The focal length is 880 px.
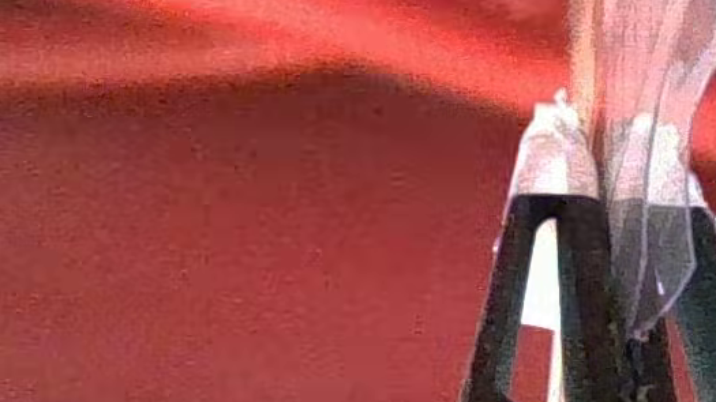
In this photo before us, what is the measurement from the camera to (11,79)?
0.846 ft

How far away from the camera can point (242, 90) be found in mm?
283

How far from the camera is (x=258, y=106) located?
0.280 meters

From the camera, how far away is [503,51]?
20.8 cm

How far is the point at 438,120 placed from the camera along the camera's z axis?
0.303 meters

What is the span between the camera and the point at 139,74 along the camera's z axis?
26.7 cm

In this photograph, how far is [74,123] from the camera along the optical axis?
0.844 ft
